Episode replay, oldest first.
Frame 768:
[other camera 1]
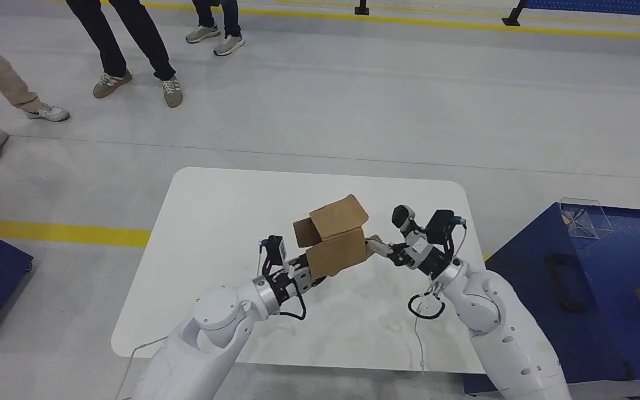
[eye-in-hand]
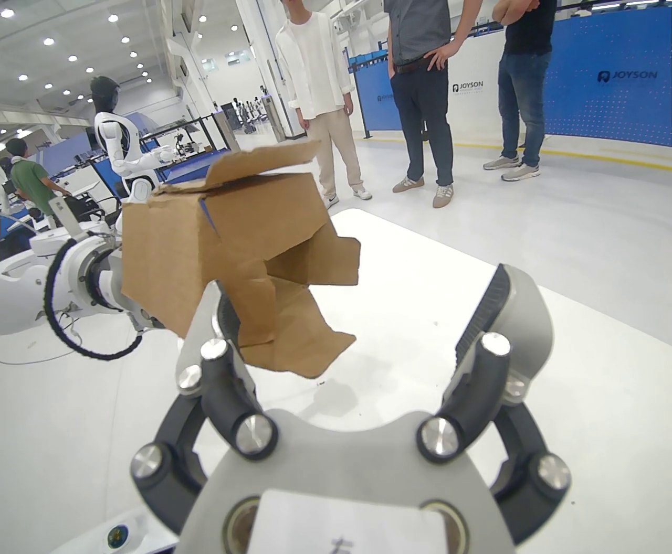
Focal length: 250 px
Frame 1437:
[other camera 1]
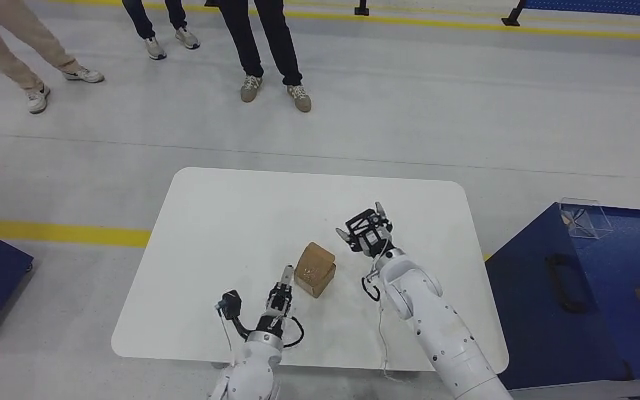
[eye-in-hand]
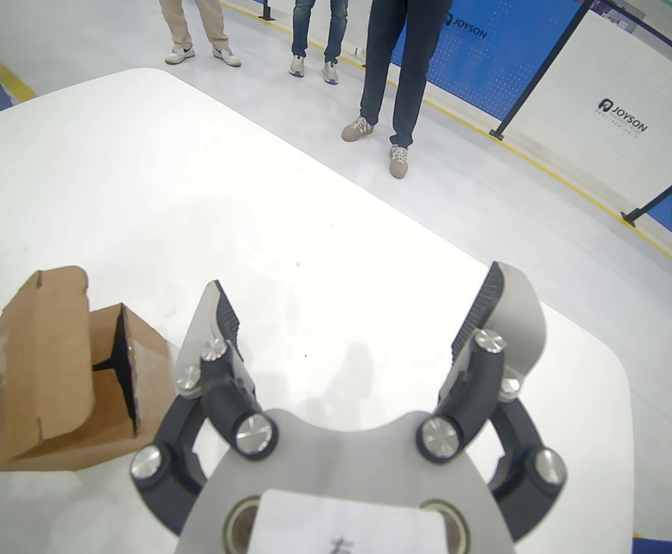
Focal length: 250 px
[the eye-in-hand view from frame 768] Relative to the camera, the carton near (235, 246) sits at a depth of 0.13m.
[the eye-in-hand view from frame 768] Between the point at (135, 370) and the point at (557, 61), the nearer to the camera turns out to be the point at (135, 370).
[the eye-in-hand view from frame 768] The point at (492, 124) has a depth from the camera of 2.77m.
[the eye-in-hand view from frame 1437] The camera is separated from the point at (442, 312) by 0.31m.
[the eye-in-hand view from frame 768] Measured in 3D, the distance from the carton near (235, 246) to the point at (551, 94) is 3.27m.
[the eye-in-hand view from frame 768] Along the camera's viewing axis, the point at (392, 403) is 0.33m out.
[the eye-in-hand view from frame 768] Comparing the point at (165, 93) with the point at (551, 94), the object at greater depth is the point at (165, 93).
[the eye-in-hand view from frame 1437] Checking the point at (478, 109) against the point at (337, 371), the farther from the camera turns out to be the point at (478, 109).
